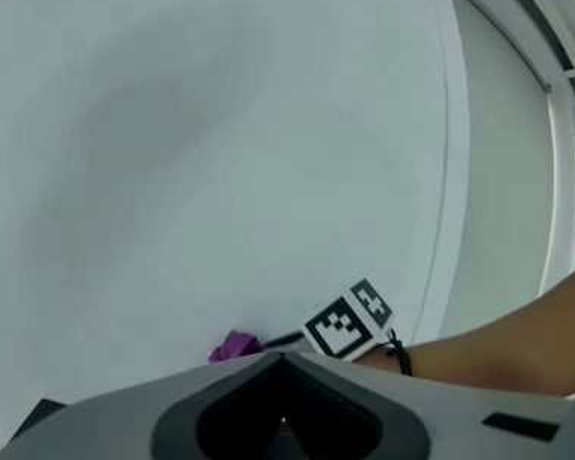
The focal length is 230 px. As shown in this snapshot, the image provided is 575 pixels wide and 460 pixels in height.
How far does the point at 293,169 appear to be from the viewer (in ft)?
1.203

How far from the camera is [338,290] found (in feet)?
1.331

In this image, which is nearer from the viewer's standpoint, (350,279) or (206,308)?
(206,308)

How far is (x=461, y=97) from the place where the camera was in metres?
0.476

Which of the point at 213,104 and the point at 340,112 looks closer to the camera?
the point at 213,104

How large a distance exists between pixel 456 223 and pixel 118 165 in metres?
0.701

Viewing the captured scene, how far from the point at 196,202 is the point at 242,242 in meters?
0.092

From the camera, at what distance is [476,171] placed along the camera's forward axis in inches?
29.44

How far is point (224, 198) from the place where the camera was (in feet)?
1.114

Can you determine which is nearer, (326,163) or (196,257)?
(196,257)

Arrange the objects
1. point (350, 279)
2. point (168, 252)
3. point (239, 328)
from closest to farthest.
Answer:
point (168, 252)
point (239, 328)
point (350, 279)

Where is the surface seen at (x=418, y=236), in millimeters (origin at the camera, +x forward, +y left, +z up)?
(452, -281, -11)

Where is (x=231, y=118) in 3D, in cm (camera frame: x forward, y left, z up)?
(33.4, 8.6, 17.6)

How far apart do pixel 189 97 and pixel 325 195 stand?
0.272 meters

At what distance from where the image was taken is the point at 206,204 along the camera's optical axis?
0.333 m

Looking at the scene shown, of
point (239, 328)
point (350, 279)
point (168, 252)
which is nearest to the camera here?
point (168, 252)

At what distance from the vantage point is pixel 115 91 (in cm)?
27.8

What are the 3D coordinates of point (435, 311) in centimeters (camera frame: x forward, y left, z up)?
(49.2, -37.0, -19.9)

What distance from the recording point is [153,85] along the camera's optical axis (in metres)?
0.295

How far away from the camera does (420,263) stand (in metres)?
0.460

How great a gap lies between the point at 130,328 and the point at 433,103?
76.6cm

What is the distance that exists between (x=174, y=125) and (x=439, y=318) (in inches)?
27.97

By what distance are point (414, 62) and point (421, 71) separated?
27 mm
